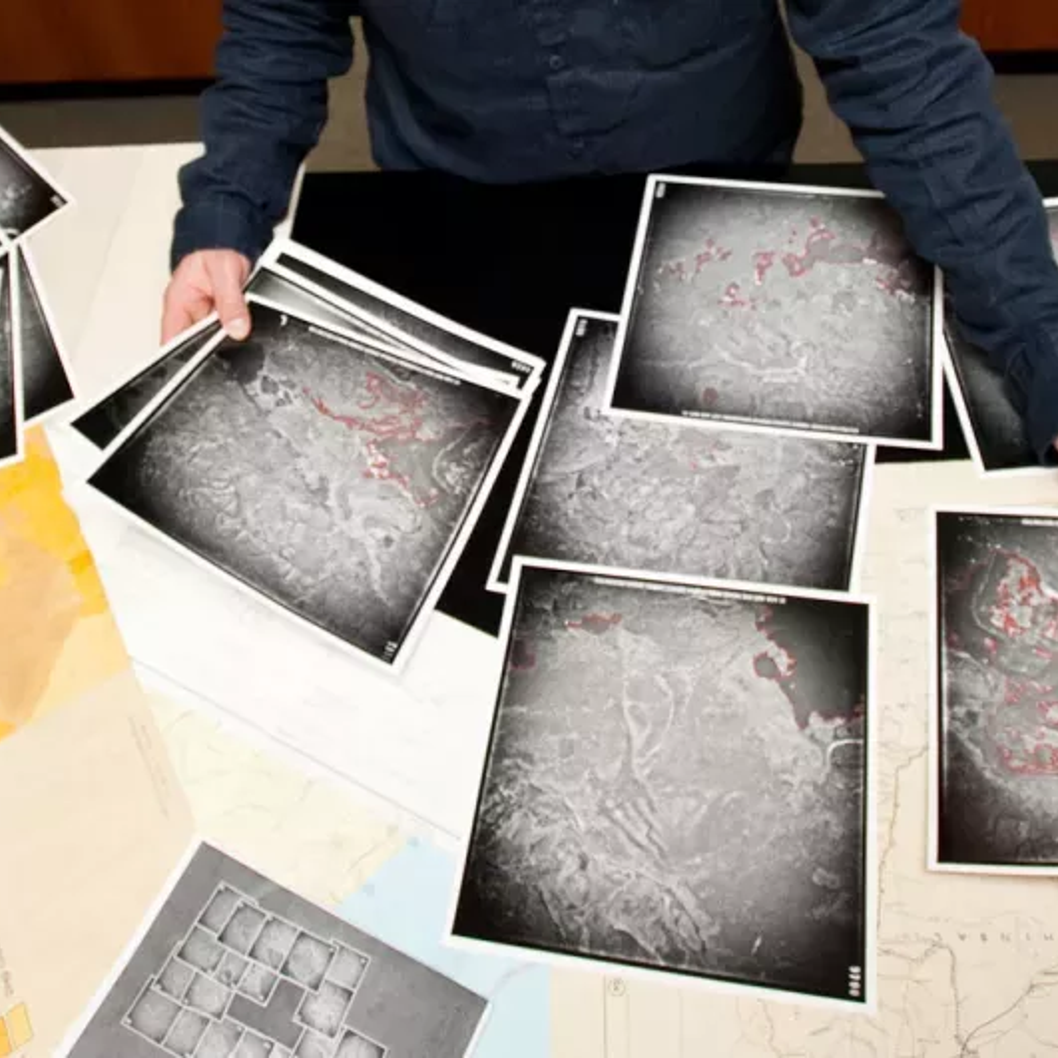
### distance camera point <250, 668>
[A] 259.7 centimetres
[B] 145.8 centimetres
[C] 81.8 centimetres
[D] 462.7 centimetres
C

### How far are the fan of photographs at <315, 447> and point <473, 258> from each other?
[A] 17.6 centimetres
[B] 38.1 centimetres
[C] 8.2 centimetres
[D] 3.8 centimetres
A

### What's the z-distance of the fan of photographs at <315, 447> from the camera?
[A] 49.8 centimetres
[B] 88.5 centimetres
B

### Tell me the distance from the viewpoint to point <953, 198>.
[A] 291.4 centimetres
[B] 158.6 centimetres
[C] 535.5 centimetres
[D] 86.3 centimetres
D

### distance camera point <18, 437>
[A] 91.6 centimetres
[B] 191.8 centimetres
A

### What's the distance from my viewpoint to point <473, 258>?
[A] 444.8 centimetres
[B] 266.4 centimetres
[C] 95.6 centimetres
[D] 159.6 centimetres
C

